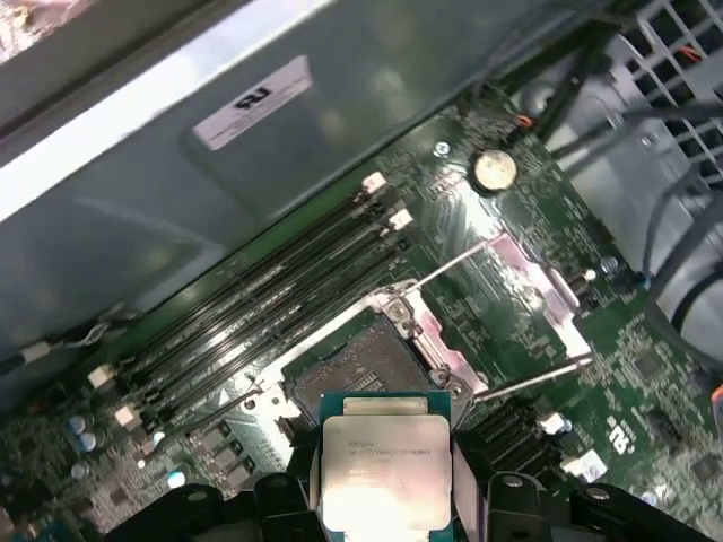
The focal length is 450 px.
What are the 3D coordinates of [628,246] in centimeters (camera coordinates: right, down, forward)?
(14.3, -1.6, 23.6)

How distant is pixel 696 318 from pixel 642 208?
2.60 inches

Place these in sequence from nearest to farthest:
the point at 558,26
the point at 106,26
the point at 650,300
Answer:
the point at 106,26, the point at 650,300, the point at 558,26

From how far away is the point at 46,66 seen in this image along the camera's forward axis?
6.5cm

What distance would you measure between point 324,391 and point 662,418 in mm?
165

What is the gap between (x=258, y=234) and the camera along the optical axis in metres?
0.215

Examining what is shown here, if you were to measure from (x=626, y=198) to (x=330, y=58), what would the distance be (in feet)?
0.652

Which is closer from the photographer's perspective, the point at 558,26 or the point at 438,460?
the point at 438,460

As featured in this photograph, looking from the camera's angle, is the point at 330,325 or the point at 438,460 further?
the point at 330,325

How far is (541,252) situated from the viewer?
0.221 meters

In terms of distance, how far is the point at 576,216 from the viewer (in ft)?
0.731

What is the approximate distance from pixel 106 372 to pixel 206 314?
0.048 metres

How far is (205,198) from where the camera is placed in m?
0.137

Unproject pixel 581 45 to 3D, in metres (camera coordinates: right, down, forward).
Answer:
(0.118, -0.123, 0.236)

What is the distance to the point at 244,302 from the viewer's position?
0.211 meters

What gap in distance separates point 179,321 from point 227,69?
165 millimetres

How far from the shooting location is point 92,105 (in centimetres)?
6.6

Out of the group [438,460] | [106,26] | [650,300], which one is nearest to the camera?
[106,26]

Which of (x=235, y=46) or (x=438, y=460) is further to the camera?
(x=438, y=460)

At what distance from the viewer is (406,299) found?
0.211m

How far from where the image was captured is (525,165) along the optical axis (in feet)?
0.731

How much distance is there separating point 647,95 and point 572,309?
4.73 inches

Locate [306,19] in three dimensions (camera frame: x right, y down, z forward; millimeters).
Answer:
(-9, -41, 70)
